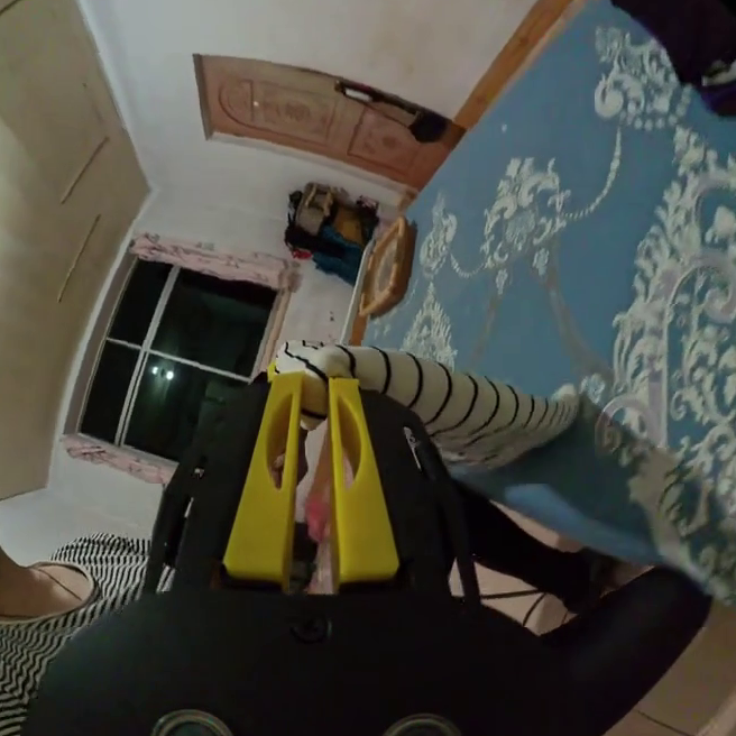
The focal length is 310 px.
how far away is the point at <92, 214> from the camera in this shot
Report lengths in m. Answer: 3.306 m
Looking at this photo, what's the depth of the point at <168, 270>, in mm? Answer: 4882 mm
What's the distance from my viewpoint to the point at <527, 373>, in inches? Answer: 27.8 in
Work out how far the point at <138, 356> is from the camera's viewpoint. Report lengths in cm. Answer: 452.0 cm
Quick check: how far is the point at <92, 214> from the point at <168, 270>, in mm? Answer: 1773 mm
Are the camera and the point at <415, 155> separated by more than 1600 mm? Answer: yep
